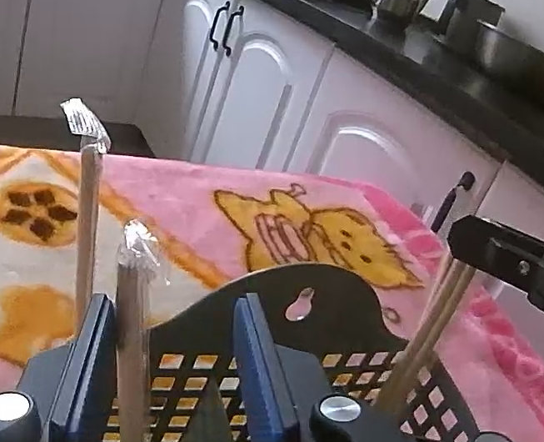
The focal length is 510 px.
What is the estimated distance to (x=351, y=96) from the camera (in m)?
0.835

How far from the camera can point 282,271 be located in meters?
0.190

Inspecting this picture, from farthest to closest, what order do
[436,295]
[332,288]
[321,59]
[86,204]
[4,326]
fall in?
[321,59] > [4,326] > [436,295] > [332,288] > [86,204]

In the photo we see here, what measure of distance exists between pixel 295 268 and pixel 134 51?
1501 mm

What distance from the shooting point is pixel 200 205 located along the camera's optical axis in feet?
1.674

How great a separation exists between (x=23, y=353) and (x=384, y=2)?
40.80 inches

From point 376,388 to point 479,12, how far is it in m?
1.069

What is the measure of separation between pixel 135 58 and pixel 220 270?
1291 millimetres

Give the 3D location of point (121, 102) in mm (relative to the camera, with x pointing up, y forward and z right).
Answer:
(391, 1607, -490)

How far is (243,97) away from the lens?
112.1 centimetres

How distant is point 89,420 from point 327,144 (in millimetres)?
836

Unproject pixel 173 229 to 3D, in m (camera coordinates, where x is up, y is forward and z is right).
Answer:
(-0.008, 0.460, -0.089)

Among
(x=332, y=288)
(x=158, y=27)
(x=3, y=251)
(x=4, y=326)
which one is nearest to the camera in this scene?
(x=332, y=288)

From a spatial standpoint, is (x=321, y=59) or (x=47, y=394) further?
(x=321, y=59)

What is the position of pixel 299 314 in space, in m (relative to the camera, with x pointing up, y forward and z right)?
(-0.039, 0.212, 0.012)

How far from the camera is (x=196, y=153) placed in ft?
4.362

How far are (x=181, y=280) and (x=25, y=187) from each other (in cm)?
17.1

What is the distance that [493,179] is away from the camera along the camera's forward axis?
0.616m

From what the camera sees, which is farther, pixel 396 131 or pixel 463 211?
pixel 396 131

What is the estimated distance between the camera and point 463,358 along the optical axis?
0.453 m

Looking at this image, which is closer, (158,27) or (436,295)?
(436,295)

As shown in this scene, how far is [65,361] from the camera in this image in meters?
0.090

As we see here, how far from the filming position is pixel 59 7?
1.317m
